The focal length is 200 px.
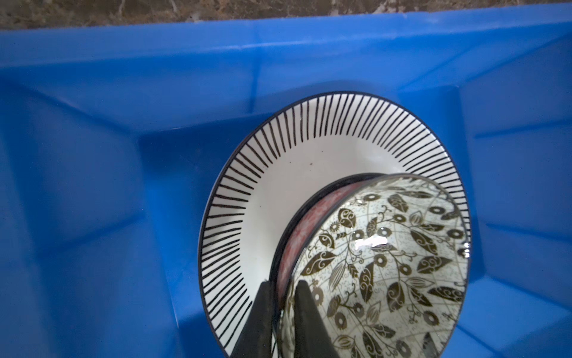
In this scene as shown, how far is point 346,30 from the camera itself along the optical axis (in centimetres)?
9.6

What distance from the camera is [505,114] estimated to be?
0.638 feet

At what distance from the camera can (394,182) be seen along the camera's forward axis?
0.340ft

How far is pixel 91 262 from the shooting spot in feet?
0.31

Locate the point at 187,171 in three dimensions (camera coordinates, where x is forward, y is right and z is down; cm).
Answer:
(16.7, -8.0, -0.5)

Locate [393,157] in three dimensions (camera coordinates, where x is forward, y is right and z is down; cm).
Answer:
(16.7, 9.1, -1.7)

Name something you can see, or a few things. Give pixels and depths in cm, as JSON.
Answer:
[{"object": "striped-rim plate", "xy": [294, 155], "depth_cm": 15.0}, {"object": "black-white floral bowl", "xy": [386, 248], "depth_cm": 14.0}]

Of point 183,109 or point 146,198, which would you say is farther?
point 146,198

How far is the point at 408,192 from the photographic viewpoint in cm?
11.3

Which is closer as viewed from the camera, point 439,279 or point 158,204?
point 439,279

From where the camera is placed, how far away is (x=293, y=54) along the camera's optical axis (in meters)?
0.10

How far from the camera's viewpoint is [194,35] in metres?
0.08

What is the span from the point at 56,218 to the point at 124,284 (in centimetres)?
5.1

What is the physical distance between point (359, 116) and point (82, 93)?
15.8 centimetres

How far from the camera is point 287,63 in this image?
0.10 meters

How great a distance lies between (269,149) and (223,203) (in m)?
0.04

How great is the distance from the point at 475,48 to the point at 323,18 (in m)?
0.12

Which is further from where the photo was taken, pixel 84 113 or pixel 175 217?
pixel 175 217
